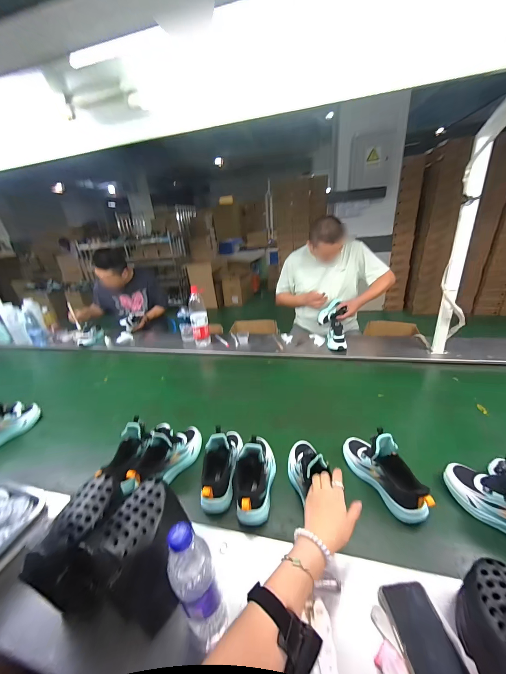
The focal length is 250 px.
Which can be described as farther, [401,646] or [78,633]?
[78,633]

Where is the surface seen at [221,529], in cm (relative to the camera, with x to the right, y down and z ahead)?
(-7.0, 42.3, 55.7)

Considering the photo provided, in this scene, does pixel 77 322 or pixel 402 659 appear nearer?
pixel 402 659

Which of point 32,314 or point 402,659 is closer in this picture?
point 402,659

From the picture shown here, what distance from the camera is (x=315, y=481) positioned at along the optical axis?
1.617ft

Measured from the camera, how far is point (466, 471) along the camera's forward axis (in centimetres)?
57.4

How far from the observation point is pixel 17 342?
1644 millimetres

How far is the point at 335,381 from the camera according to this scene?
123.8 centimetres

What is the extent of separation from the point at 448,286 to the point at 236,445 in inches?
38.87

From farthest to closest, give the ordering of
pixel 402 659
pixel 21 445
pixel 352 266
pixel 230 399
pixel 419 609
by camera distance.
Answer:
pixel 352 266, pixel 230 399, pixel 21 445, pixel 419 609, pixel 402 659

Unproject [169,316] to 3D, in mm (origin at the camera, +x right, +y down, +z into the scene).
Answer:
(-654, -161, 1980)

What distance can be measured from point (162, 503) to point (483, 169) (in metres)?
1.26

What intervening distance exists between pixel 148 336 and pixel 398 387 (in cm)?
151.7

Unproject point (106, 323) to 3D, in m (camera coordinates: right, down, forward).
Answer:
(-1.009, -0.091, 1.742)

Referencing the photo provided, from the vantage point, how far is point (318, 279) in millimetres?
1482

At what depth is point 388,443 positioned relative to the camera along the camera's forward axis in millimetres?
584

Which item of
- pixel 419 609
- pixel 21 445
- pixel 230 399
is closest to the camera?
pixel 419 609

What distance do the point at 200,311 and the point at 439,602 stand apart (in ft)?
3.83

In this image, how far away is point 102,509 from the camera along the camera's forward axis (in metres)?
0.42

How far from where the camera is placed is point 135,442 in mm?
673

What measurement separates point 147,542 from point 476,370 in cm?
115.7

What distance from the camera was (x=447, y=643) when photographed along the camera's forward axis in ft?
1.18
